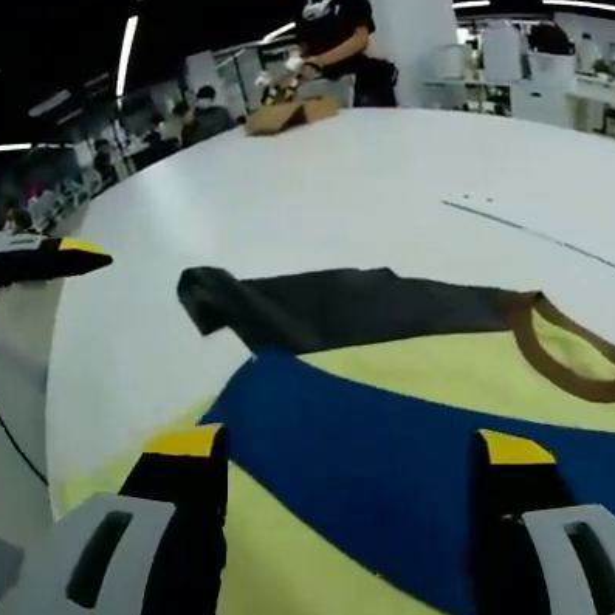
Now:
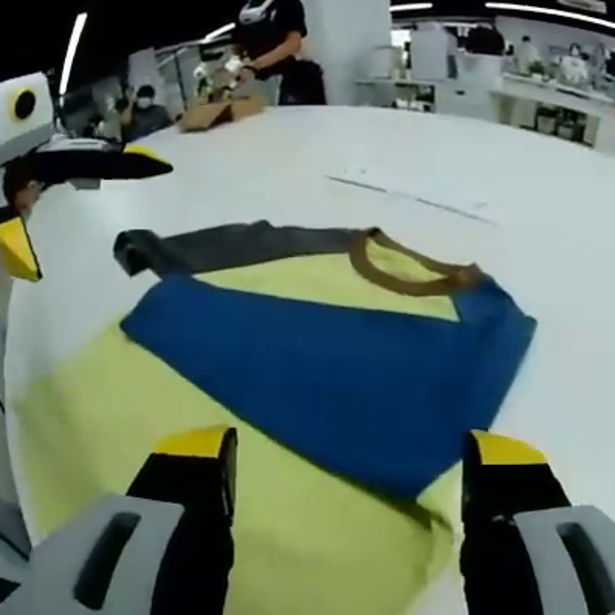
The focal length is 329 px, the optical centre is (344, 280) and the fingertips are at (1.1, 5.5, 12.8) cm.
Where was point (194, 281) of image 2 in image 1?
[302, 364]
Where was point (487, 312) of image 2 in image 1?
out of view
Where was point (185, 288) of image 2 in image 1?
[290, 376]
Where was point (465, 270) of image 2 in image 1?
out of view
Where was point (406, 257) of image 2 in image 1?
[583, 342]
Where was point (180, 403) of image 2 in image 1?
[298, 547]
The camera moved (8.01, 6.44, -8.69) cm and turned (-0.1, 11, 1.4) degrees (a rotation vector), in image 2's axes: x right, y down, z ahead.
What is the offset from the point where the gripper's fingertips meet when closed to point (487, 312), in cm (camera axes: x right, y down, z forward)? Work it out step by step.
Match in image 1: out of view, so can't triangulate
Depth by eye: about 24.9 cm
Right of the camera: about 11.6 cm
Down from the camera: about 2.6 cm
From the fingertips = (right, down, depth) - fingertips = (11.6, 2.6, 24.9) - (1.1, 5.5, 12.8) = (10.5, -2.9, 12.1) cm
Between the fingers? no
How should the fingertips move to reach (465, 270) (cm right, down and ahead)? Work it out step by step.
Match in image 1: out of view, so can't triangulate
Depth by eye: about 29.1 cm
Right of the camera: about 11.2 cm
Down from the camera: about -0.9 cm
From the fingertips = (right, down, depth) - fingertips = (11.2, -0.9, 29.1) - (1.1, 5.5, 12.8) = (10.1, -6.4, 16.3) cm
Between the fingers? no
